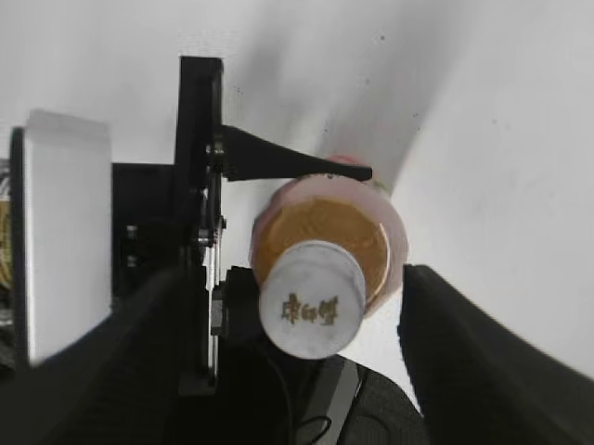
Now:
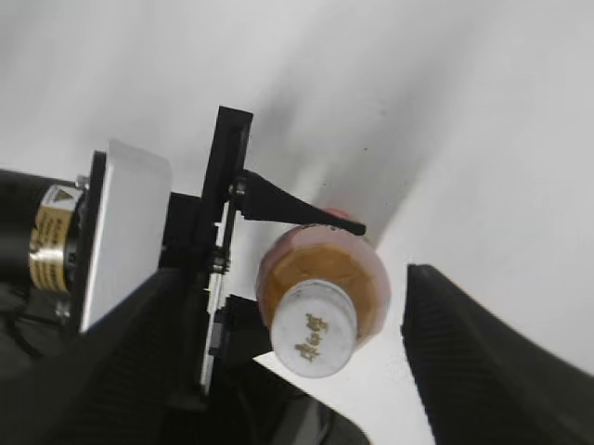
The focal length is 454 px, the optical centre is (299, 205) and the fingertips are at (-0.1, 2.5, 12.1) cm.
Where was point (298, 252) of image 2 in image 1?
[291, 210]
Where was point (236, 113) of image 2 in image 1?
[202, 62]
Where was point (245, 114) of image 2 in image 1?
[213, 61]
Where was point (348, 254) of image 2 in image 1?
[350, 205]
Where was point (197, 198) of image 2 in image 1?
[166, 166]
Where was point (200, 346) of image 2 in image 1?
[201, 327]
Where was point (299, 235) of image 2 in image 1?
[291, 190]
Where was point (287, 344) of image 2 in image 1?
[279, 327]
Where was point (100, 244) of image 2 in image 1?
[33, 240]
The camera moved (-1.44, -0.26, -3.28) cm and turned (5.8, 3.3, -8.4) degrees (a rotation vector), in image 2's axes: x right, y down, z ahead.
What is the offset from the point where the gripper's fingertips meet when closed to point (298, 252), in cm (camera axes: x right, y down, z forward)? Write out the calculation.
In image 1: (291, 210)
Lens distortion: small
Corrected for the turn = (291, 210) rotated by (-5.8, -3.3, 8.4) degrees = (261, 253)
Parallax in x = 261 - 298 = -37 px
Pixels from centre = 261 - 299 = -38 px
Depth = (focal length * move right - pixels from centre * move ahead) / parallax = (454 * (-1.44) - (-38) * (-3.28)) / (-37) = (-653.76 - 124.64) / (-37) = -778.4 / (-37) = 21.0 cm
Right of the camera = (x - centre x) * depth / focal length = (298 - 299) * 21.0 / 454 = 0.0 cm
Down from the camera = (y - centre y) * depth / focal length = (252 - 205) * 21.0 / 454 = 2.2 cm
Offset = (right, down, depth) - fingertips = (0.0, 2.2, 21.0) - (-0.1, 2.5, 12.1) = (0.1, -0.3, 8.9) cm
If I closed now, would that point be between the fingertips? no
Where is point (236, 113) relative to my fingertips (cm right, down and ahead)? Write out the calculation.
In image 1: (202, 62)
Lens distortion: small
Corrected for the turn = (202, 62) rotated by (-5.8, -3.3, 8.4) degrees = (196, 95)
Parallax in x = 196 - 236 = -40 px
Pixels from centre = 196 - 299 = -103 px
Depth = (focal length * move right - pixels from centre * move ahead) / parallax = (454 * (-1.44) - (-103) * (-3.28)) / (-40) = (-653.76 - 337.84) / (-40) = -991.6 / (-40) = 24.8 cm
Right of the camera = (x - centre x) * depth / focal length = (236 - 299) * 24.8 / 454 = -3.4 cm
Down from the camera = (y - centre y) * depth / focal length = (113 - 205) * 24.8 / 454 = -5.0 cm
Offset = (right, down, depth) - fingertips = (-3.4, -5.0, 24.8) - (-0.1, 2.5, 12.1) = (-3.3, -7.5, 12.7) cm
If I closed now, would that point be between the fingertips? no
